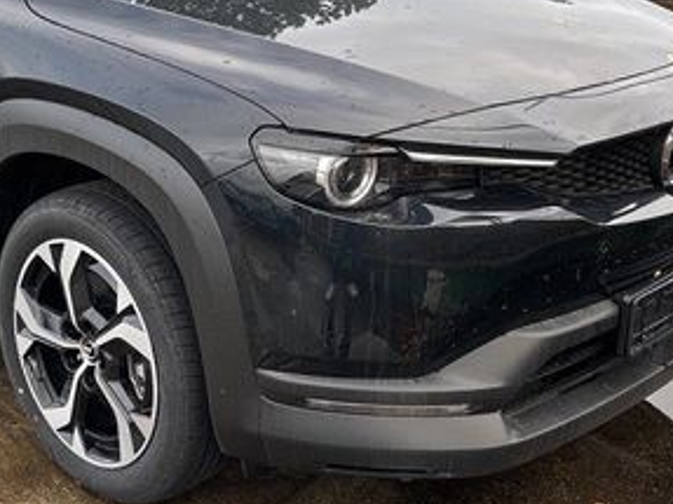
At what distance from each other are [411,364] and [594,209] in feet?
1.74

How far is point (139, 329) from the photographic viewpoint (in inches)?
108

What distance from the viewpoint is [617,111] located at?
2644mm

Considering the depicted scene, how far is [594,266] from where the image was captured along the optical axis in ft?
8.51

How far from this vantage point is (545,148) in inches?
96.8

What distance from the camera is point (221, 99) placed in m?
2.48

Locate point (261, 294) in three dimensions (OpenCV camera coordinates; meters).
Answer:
(-0.16, 0.09, 2.45)

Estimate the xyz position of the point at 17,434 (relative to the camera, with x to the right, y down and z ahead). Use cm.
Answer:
(-91, 52, 337)

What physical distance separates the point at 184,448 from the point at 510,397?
766 mm

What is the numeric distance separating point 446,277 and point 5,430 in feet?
5.27

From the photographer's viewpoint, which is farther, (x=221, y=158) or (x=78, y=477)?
(x=78, y=477)

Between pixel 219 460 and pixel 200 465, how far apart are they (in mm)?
58

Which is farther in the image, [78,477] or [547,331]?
[78,477]

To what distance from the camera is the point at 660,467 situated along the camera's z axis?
11.1 ft

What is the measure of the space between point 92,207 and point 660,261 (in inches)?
52.4

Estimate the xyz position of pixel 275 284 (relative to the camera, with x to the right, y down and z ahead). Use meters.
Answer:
(-0.13, 0.07, 2.43)

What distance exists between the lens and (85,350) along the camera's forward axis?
2922 millimetres

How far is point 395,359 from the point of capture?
7.99ft

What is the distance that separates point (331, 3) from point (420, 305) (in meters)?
0.98

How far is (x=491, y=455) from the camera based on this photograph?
8.17ft
